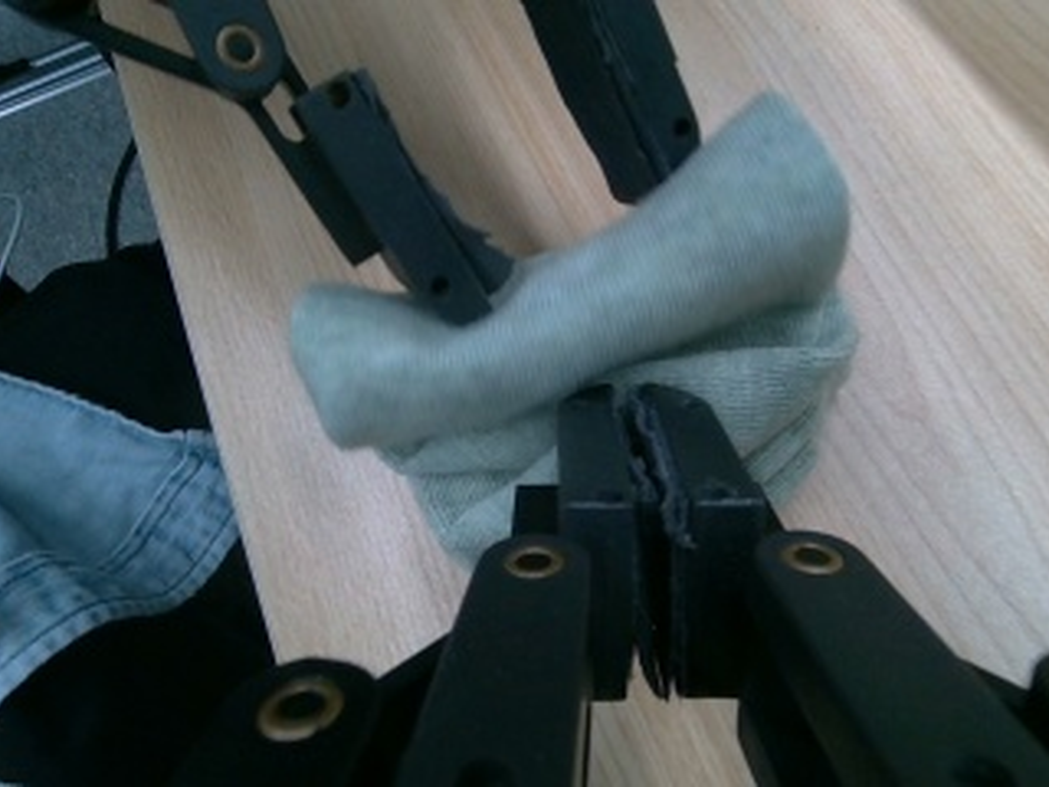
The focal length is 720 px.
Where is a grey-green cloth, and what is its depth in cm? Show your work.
Location: (690, 303)
Edges: (388, 461), (838, 270)
Span in pixels = sqrt((838 - 388)**2 + (461 - 270)**2) = 489 px
Real span ~ 6.8 cm
Distance = focal length * real span / span in pixels = 720 * 6.8 / 489 = 10.0 cm
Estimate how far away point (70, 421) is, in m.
0.24
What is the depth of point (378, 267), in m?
0.15
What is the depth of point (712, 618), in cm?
7.0
